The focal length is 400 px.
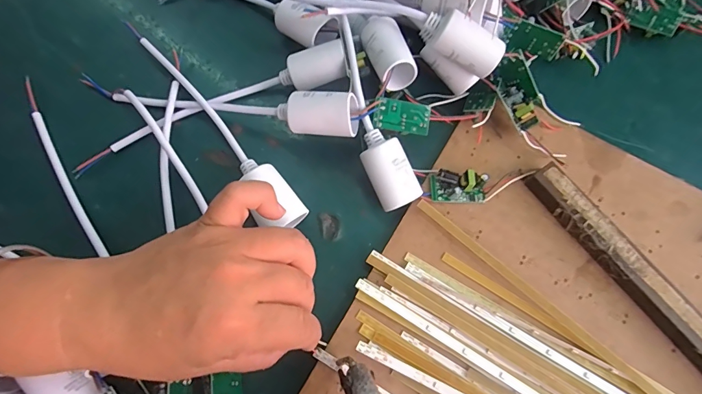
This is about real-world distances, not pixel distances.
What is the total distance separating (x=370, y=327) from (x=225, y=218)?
0.370 feet

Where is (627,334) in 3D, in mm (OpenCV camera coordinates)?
(178, 89, 259)

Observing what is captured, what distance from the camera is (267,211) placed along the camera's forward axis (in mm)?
219

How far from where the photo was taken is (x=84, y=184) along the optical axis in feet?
0.924

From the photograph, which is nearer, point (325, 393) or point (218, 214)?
point (218, 214)

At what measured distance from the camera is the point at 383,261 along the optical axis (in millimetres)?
261

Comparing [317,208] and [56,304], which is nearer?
[56,304]

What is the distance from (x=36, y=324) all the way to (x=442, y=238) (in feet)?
0.742

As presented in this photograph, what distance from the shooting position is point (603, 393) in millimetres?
242

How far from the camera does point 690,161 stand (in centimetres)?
29.7

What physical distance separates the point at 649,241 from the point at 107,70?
0.414 meters

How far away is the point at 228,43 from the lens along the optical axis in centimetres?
32.0

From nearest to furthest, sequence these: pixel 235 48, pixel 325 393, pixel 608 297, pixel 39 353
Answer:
pixel 39 353, pixel 325 393, pixel 608 297, pixel 235 48

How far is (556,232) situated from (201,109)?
26.9 centimetres

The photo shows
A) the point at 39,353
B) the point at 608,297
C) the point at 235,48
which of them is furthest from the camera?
the point at 235,48

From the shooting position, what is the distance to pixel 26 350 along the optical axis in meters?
0.179

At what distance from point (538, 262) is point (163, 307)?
0.230m

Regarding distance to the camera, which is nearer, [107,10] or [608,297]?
[608,297]

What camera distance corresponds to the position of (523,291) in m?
0.258

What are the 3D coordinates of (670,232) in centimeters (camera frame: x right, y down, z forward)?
(22.2, 2.5, 27.9)

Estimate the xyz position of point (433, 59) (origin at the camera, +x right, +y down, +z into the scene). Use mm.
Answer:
(58, -98, 285)

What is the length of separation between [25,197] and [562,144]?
1.267 ft

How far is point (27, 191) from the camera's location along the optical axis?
0.281 m
